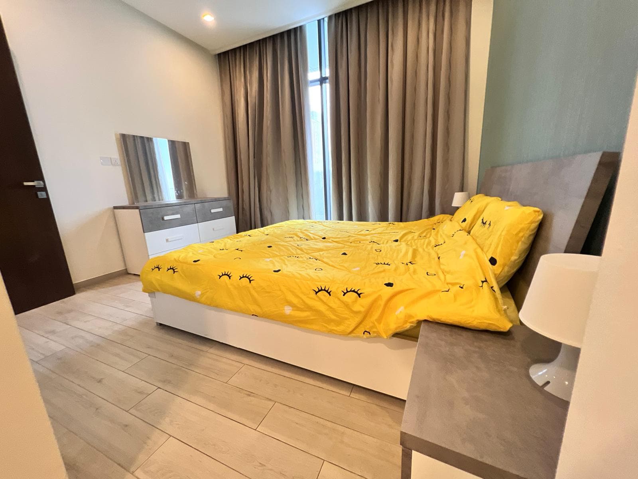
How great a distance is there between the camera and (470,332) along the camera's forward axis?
0.93m

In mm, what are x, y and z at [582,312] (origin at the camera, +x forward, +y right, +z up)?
(541, 546, -152)

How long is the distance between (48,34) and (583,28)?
3746 mm

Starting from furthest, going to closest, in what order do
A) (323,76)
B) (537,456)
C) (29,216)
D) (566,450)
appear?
(323,76), (29,216), (537,456), (566,450)

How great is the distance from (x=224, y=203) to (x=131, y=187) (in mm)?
1075

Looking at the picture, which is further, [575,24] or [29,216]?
[29,216]

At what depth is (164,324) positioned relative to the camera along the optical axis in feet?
6.08

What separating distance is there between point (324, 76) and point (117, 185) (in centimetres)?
273

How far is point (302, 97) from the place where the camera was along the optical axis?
3328 mm

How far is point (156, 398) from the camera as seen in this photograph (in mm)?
1256

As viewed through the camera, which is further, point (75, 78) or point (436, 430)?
point (75, 78)

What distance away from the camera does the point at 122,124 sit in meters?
2.83

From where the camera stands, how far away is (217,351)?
160 centimetres

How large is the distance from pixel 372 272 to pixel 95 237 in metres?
2.92

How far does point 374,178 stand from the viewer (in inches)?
120

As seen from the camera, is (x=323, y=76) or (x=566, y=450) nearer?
(x=566, y=450)

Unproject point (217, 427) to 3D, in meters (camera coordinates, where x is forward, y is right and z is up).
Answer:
(1.10, -0.43, -0.79)

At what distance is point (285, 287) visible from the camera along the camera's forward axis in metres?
1.31

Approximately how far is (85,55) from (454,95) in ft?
12.0

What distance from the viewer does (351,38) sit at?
2934 millimetres

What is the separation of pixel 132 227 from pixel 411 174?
3070mm

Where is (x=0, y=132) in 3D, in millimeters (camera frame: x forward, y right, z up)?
(1986, -2420, 815)

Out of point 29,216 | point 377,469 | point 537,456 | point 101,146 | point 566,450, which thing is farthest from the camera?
point 101,146
